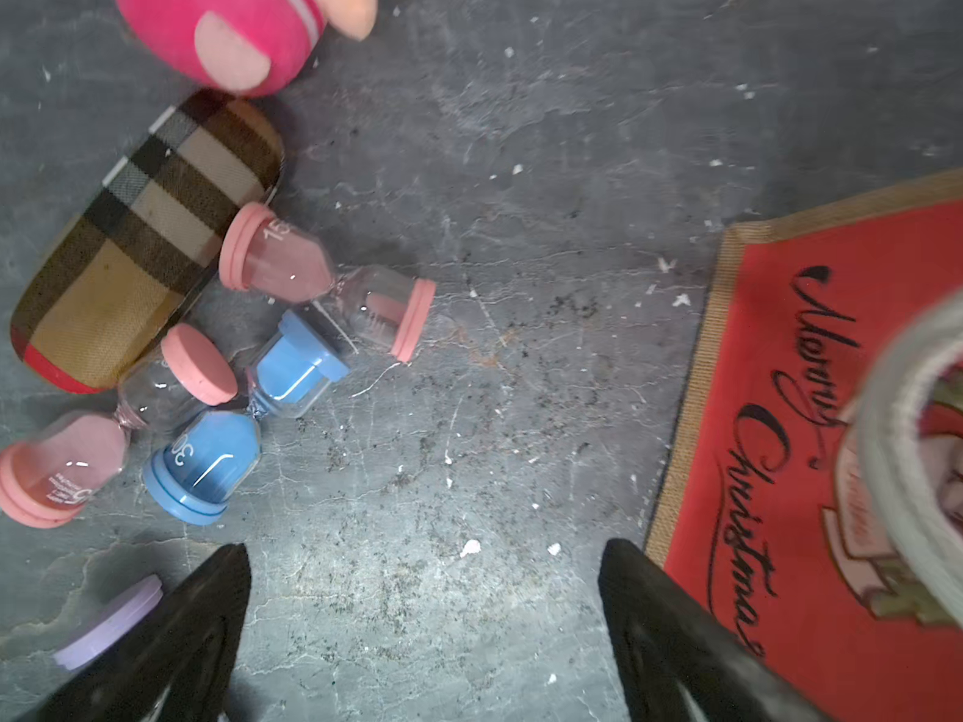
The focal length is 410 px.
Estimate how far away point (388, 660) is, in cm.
23.6
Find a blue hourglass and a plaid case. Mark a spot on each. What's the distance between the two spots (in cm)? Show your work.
Blue hourglass: at (215, 459), depth ≈ 20.1 cm
Plaid case: at (144, 243), depth ≈ 19.4 cm
Gap across the image ≈ 10.2 cm
Depth gap = 20.1 - 19.4 = 0.7 cm
Straight-line distance = sqrt(gap across the image^2 + depth gap^2) = sqrt(10.2^2 + 0.7^2) = 10.2 cm
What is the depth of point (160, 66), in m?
0.234
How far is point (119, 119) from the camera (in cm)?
23.1
